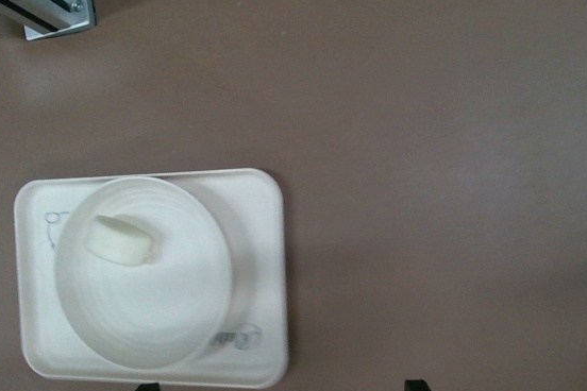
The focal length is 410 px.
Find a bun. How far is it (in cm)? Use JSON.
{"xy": [122, 240], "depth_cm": 40.3}
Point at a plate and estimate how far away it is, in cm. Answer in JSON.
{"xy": [181, 301], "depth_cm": 43.2}
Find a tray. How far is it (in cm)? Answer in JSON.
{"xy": [255, 279], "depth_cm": 41.6}
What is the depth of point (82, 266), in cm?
45.0
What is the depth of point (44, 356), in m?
0.47
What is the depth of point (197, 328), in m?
0.43
